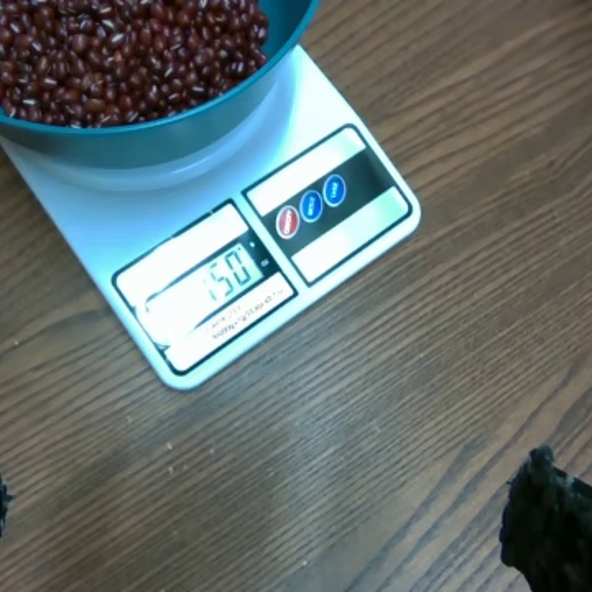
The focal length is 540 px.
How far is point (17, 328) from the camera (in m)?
0.25
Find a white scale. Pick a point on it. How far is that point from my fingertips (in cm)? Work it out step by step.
Where the fingertips would meet: at (259, 486), depth ~ 9.5 cm
White scale: at (221, 235), depth ~ 24.9 cm
Forward = object depth - fingertip depth = 24.9 - 9.5 = 15.4 cm
Right of the fingertips ~ -2.0 cm
Down from the fingertips ~ -6.2 cm
Total distance = sqrt(forward**2 + right**2 + down**2) = sqrt(15.4**2 + (-2.0)**2 + (-6.2)**2) = 16.7 cm
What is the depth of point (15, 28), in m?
0.23
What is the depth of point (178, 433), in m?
0.25
